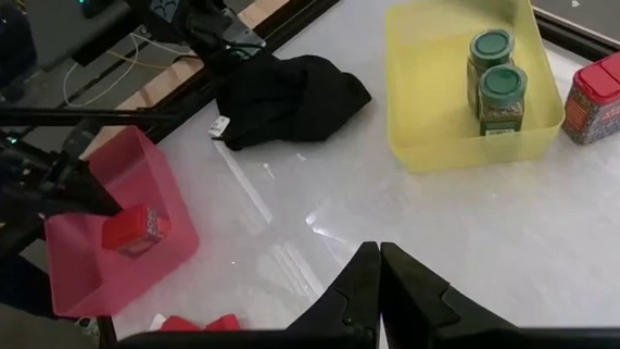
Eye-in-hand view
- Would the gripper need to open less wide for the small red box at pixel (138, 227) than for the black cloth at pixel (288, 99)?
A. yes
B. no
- A.
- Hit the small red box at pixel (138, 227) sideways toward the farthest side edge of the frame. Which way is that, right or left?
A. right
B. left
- A.
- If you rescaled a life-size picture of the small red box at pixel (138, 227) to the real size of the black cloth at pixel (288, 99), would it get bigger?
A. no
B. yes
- B.
